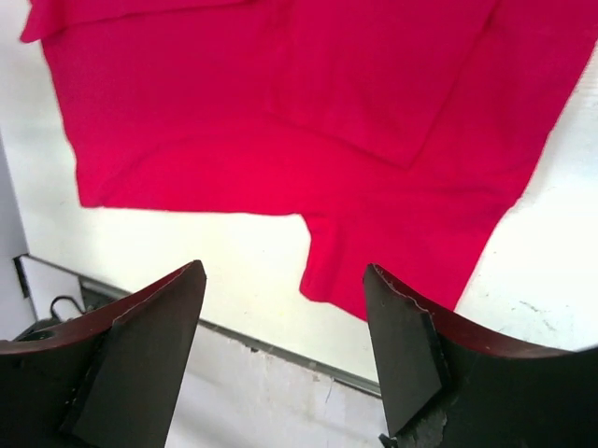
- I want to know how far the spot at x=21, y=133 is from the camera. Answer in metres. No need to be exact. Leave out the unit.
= 0.63
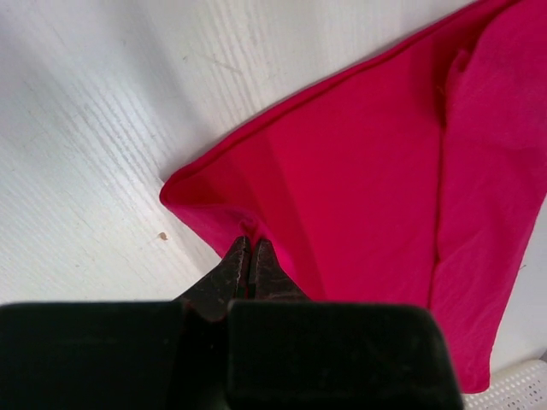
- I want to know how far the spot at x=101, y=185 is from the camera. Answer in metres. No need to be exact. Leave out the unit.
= 0.18
